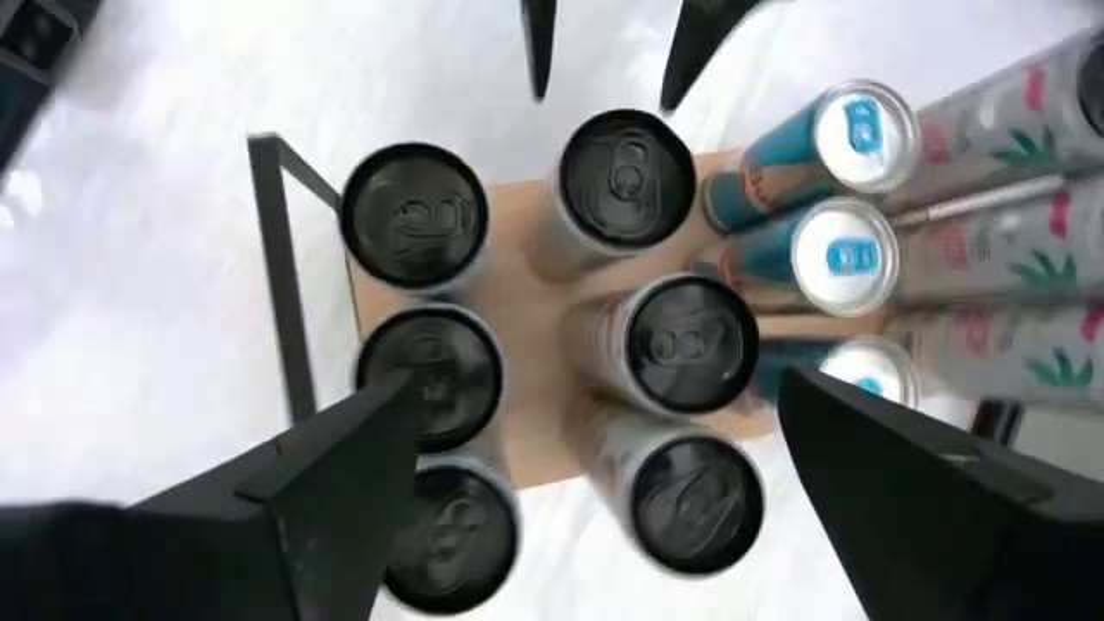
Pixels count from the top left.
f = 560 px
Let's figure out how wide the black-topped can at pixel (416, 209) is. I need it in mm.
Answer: Just about 53 millimetres.
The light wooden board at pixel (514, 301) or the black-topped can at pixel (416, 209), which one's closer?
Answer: It's the black-topped can.
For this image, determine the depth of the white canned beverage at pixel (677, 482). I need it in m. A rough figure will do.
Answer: Approximately 0.22 metres.
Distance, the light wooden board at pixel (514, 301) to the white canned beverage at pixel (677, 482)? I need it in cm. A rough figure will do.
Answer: The distance is about 18 centimetres.
